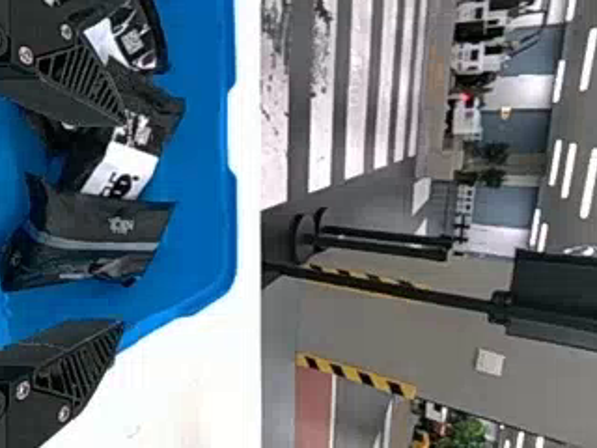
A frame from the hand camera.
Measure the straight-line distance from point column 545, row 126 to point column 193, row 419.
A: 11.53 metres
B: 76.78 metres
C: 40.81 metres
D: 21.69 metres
A
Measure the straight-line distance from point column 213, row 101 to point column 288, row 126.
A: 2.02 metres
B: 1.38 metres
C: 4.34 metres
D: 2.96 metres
A
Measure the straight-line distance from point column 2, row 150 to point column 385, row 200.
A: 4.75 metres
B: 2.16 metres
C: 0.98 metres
A
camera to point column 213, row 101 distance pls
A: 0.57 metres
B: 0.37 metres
B
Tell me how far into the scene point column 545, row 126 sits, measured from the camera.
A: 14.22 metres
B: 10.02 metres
B
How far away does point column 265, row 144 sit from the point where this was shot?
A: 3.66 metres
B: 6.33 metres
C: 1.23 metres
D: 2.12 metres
D
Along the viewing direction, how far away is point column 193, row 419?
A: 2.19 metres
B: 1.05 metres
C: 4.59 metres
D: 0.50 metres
D
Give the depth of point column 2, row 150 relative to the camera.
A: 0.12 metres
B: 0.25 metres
B
